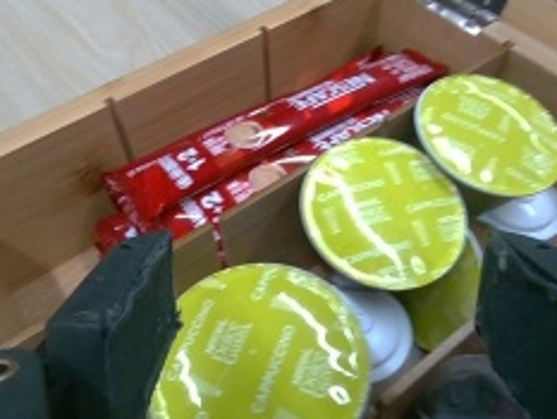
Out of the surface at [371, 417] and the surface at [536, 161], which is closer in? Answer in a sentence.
The closer one is the surface at [371, 417].
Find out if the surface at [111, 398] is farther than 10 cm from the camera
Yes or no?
No
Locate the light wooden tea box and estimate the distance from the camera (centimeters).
[1, 199], 18.6 cm
